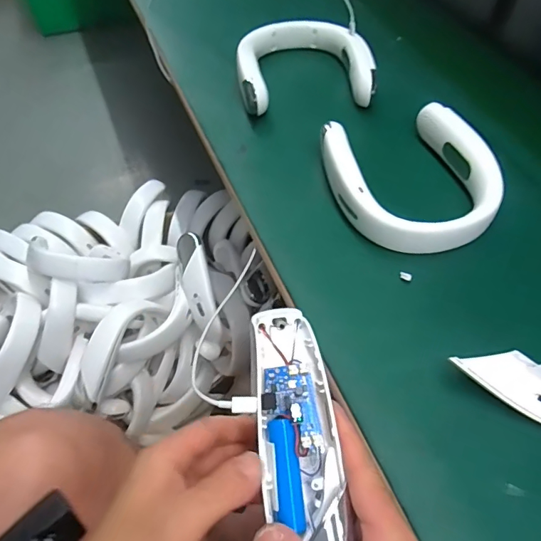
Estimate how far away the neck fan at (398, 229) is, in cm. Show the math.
Opposite edges: (326, 178), (503, 178)
Actual size ≈ 21.3 cm
Size in the image = 503 − 326 = 177 px
Focal length ≈ 450 px
Distance from the camera = focal length × actual size / size in the image = 450 × 21.3 / 177 = 54.2 cm
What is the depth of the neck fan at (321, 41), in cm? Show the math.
Opposite edges: (236, 71), (374, 60)
Actual size ≈ 21.2 cm
Size in the image = √((374 − 236)² + (71 − 60)²) = 138 px
Distance from the camera = focal length × actual size / size in the image = 450 × 21.2 / 138 = 69.1 cm
